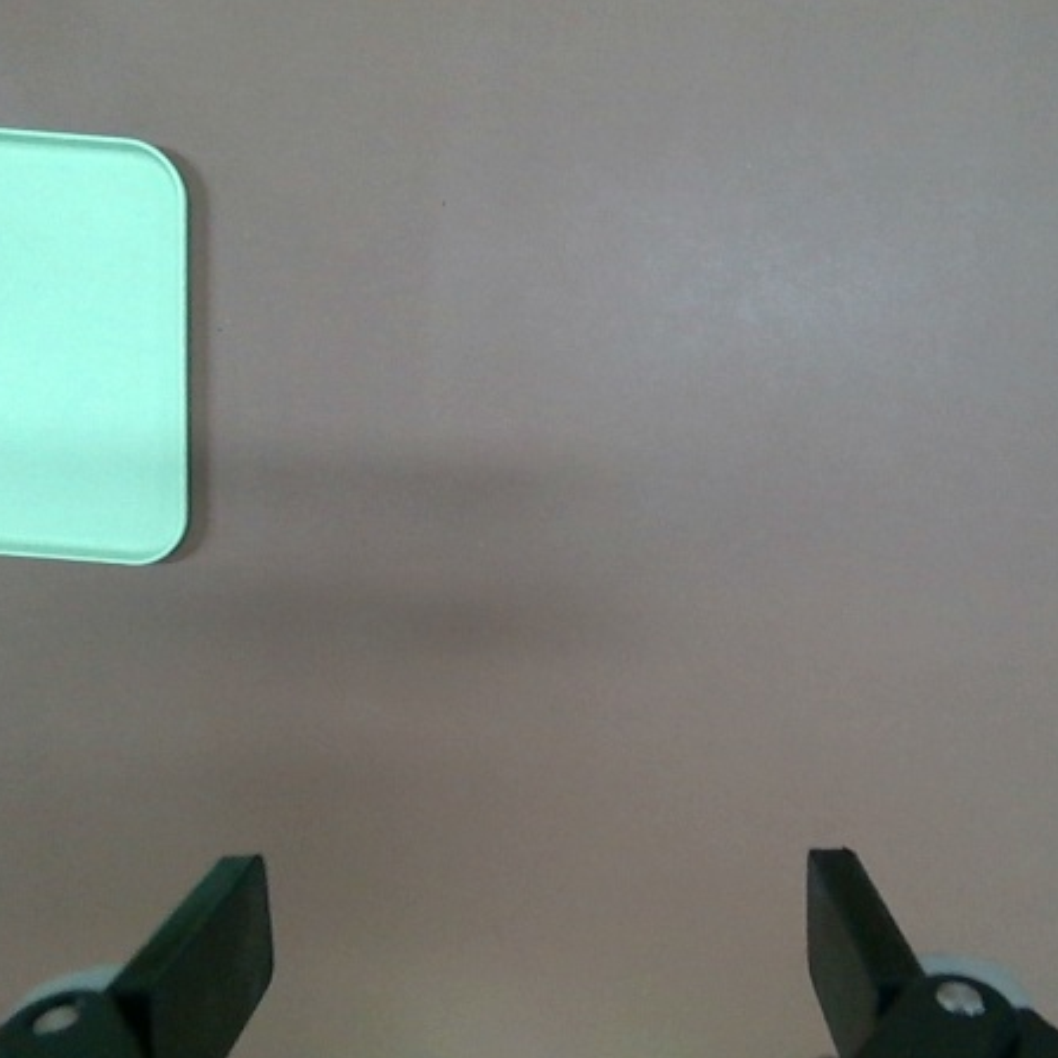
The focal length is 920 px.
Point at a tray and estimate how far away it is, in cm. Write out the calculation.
Pixel: (13, 261)
Opposite edges: (11, 131), (11, 555)
Size in the image = 555 - 131 = 424 px
Physical size ≈ 26.8 cm
Distance from the camera = focal length · physical size / size in the image = 920 · 26.8 / 424 = 58.2 cm
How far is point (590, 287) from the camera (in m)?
0.571
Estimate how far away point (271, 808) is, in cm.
64.3
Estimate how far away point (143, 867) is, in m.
0.653
